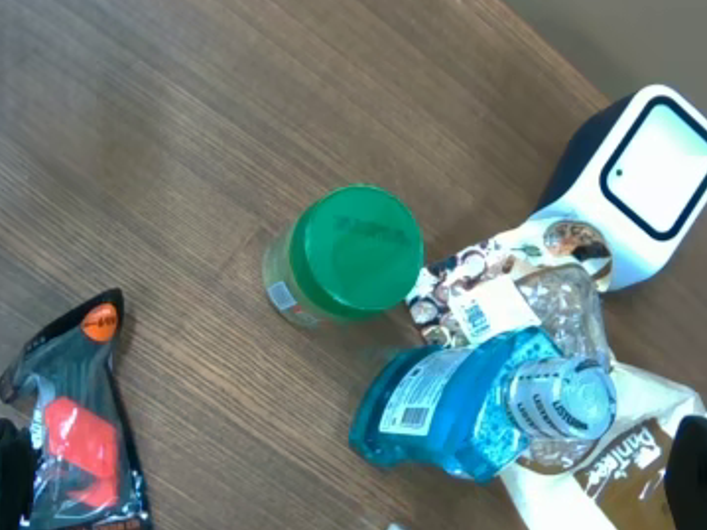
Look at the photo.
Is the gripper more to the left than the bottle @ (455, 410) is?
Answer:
Yes.
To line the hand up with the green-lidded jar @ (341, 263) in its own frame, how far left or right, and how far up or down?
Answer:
It's 4 millimeters to the left and 82 millimeters down.
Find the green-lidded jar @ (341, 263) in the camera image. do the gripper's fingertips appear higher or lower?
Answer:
The gripper's fingertips are lower in the camera image.
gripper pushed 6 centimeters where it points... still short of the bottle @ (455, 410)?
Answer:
Yes.
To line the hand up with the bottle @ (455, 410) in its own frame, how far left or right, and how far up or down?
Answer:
The in-plane displacement from the gripper axis to the bottle @ (455, 410) amounts to 47 millimeters to the right and 124 millimeters down.
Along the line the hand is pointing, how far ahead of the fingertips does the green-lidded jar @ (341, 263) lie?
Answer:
I'd say 205 millimeters.
